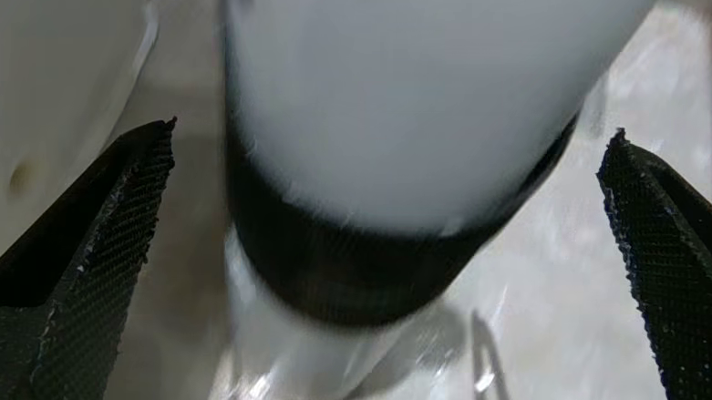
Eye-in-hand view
the surface at column 38, row 311 distance from viewpoint: 7 cm.
the surface at column 662, row 44 distance from lens: 34 cm.
depth of the surface at column 532, row 320: 25 cm.
the surface at column 532, row 320–the surface at column 41, row 371 distance: 22 cm.
which farther the surface at column 474, row 320 vs the surface at column 702, row 271: The surface at column 474, row 320.
the surface at column 41, row 371 depth from viewpoint: 7 cm.
estimated depth of the surface at column 492, row 363: 24 cm.
